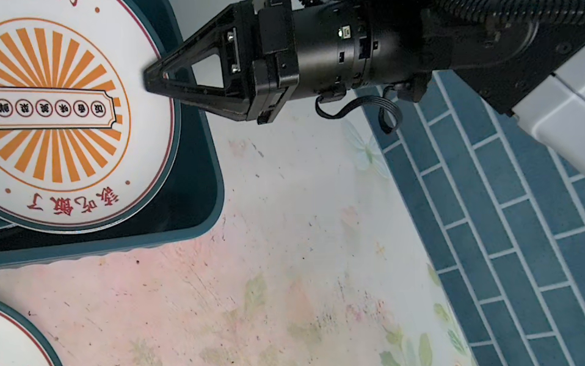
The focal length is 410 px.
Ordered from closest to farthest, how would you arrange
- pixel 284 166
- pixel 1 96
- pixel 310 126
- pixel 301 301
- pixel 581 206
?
pixel 1 96 → pixel 301 301 → pixel 284 166 → pixel 310 126 → pixel 581 206

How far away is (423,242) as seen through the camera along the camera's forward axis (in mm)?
803

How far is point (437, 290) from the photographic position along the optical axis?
2.297 ft

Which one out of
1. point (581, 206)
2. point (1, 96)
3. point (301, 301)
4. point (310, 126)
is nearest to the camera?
point (1, 96)

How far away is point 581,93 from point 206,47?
215 millimetres

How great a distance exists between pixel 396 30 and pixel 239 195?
0.722ft

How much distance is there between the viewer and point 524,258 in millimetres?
723

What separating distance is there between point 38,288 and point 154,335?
0.339 ft

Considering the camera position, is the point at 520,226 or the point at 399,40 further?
the point at 520,226

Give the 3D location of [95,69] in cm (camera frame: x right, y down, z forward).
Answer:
(-15.5, -8.3, 31.2)

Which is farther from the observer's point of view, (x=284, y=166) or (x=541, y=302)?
(x=541, y=302)

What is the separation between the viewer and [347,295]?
1.748ft

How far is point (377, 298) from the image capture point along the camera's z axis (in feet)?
1.891

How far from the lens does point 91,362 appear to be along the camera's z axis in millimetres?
274

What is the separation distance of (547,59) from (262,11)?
15.8cm

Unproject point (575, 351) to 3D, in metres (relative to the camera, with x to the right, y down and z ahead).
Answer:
(0.397, 0.237, 0.695)

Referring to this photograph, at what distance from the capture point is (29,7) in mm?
287

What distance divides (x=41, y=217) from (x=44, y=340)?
0.081 meters

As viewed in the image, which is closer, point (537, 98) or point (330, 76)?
point (537, 98)

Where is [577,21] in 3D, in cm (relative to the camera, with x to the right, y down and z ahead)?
(13.2, -7.0, 26.5)

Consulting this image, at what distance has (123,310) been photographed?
310 mm

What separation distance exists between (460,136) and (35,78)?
645mm

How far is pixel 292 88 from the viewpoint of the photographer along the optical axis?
11.82 inches
